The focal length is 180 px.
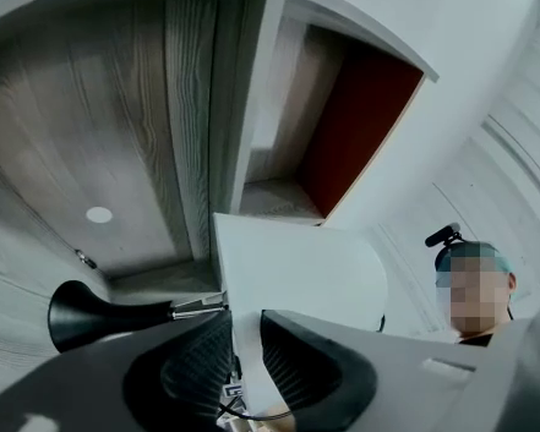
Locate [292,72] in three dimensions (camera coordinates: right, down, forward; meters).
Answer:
(0.037, -0.210, 0.236)

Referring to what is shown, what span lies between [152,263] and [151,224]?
18.7 centimetres

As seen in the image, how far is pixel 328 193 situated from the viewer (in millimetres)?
359

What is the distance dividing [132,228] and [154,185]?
0.13 meters

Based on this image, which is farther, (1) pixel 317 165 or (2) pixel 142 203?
(1) pixel 317 165

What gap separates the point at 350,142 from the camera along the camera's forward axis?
0.957 feet

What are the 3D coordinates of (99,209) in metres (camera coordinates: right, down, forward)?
(-0.306, -0.014, 0.254)

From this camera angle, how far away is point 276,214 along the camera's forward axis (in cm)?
35.4

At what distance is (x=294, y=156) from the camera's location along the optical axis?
1.283ft

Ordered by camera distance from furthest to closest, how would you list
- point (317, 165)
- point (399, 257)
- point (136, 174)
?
point (399, 257) → point (317, 165) → point (136, 174)

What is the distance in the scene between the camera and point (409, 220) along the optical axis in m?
1.43

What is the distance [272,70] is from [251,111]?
155mm

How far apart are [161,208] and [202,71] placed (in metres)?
0.26

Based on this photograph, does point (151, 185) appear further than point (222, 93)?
Yes

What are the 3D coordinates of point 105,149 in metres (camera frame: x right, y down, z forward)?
(-0.224, -0.096, 0.191)

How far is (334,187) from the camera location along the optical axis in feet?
1.12

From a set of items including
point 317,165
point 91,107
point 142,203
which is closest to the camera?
point 91,107

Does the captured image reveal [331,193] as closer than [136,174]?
No

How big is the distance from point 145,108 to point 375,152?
32.3 centimetres

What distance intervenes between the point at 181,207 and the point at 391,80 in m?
0.42

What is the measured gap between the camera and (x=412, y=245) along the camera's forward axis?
1386 millimetres

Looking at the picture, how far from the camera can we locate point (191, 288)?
0.49 m

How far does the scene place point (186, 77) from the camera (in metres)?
0.17
